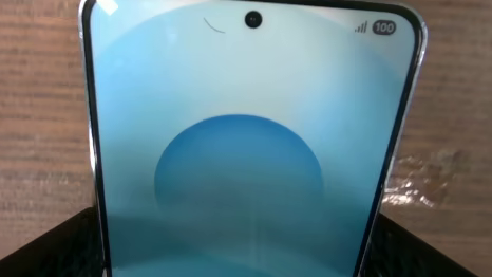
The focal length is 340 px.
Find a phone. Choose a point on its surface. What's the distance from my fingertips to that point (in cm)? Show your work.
Where the fingertips would meet: at (233, 227), depth ≈ 9.5 cm
Phone: at (249, 82), depth ≈ 7.0 cm
Ahead = object depth − fingertip depth = 7.0 − 9.5 = -2.5 cm
Right of the fingertips ≈ 0.4 cm
Down from the fingertips ≈ -3.9 cm
Distance = √(ahead² + right² + down²) = √((-2.5)² + 0.4² + (-3.9)²) = 4.6 cm
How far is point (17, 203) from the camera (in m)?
0.10
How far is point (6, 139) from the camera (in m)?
0.09
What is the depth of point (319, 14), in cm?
6.7
